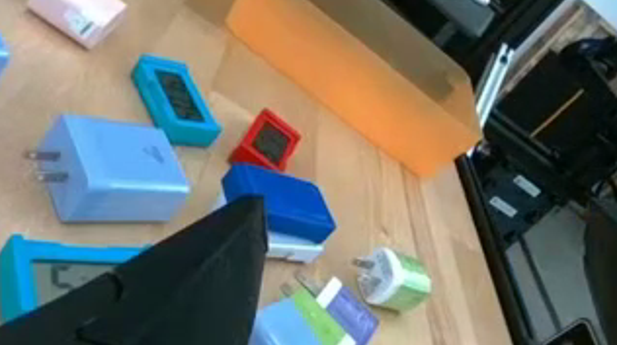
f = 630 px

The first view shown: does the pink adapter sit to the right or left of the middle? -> left
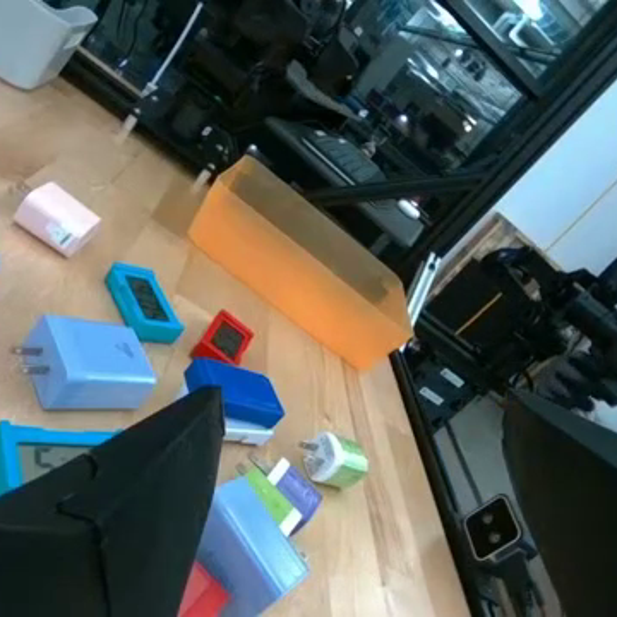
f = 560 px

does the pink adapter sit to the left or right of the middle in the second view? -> left
